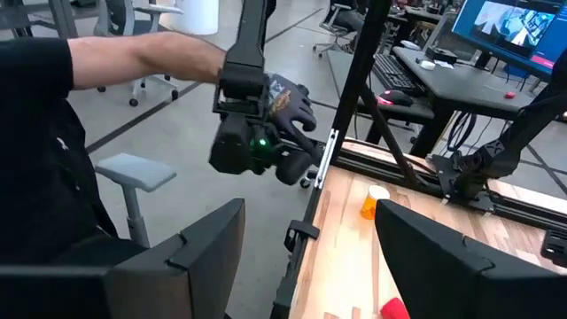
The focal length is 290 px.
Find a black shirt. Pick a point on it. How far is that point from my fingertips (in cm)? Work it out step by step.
Where the fingertips would meet: at (311, 211), depth: about 10.9 cm
Black shirt: at (51, 209), depth: about 54.8 cm
Ahead = object depth - fingertip depth = 54.8 - 10.9 = 43.9 cm
Right of the fingertips: about -45.7 cm
Down from the fingertips: about 7.2 cm
Straight-line distance = sqrt(ahead^2 + right^2 + down^2) = sqrt(43.9^2 + (-45.7)^2 + 7.2^2) = 63.8 cm
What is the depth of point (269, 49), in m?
4.548
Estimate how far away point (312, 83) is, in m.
3.621
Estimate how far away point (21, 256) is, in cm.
51.5
